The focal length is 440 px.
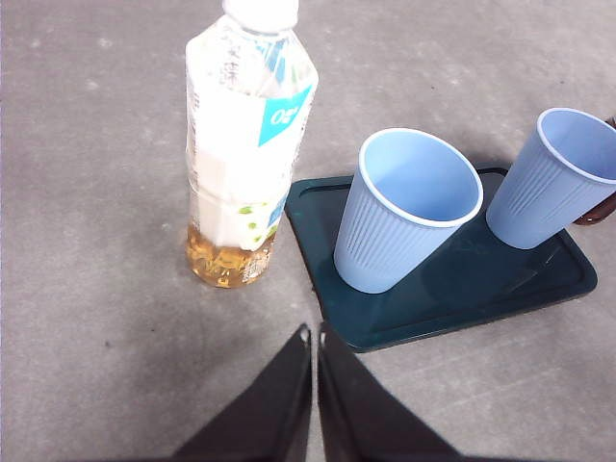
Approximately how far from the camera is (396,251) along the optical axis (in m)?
0.28

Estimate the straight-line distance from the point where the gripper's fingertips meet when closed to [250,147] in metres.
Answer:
0.10

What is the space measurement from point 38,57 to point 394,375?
1.403 feet

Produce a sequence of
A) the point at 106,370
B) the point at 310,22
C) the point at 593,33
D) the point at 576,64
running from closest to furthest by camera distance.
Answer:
the point at 106,370
the point at 310,22
the point at 576,64
the point at 593,33

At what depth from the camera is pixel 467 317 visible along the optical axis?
0.35 metres

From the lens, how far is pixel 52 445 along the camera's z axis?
0.802 ft

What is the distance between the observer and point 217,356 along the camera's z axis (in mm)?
292

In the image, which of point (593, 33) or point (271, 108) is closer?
point (271, 108)

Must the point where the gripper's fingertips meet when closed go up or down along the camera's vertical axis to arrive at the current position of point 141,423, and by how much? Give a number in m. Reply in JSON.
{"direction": "down", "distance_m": 0.084}

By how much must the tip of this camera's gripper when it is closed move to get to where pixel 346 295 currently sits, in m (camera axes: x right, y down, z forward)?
(0.023, 0.019, 0.211)

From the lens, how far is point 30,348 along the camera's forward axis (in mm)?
270

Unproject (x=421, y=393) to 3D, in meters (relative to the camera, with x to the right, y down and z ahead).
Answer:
(0.074, 0.114, 0.309)

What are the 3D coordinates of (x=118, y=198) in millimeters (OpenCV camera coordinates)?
(-154, -26, 345)

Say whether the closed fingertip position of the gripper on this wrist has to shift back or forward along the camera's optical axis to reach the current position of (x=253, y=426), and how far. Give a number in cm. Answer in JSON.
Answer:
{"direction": "back", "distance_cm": 4.9}

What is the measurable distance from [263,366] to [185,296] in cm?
7.4

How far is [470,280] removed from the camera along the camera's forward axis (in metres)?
0.37

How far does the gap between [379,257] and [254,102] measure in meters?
0.15

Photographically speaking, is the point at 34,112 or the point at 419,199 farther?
the point at 34,112

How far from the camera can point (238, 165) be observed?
0.20 metres

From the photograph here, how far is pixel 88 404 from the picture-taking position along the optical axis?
0.26 metres

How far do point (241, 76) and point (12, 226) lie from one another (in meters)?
0.23

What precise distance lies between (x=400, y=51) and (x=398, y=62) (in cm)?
2.5

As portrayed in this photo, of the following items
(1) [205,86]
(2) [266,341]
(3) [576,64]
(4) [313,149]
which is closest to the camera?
(1) [205,86]

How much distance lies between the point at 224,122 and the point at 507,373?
28.1cm

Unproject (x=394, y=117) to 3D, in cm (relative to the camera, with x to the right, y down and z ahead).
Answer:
(8.8, -12.7, 48.9)

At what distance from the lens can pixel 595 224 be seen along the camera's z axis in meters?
0.46
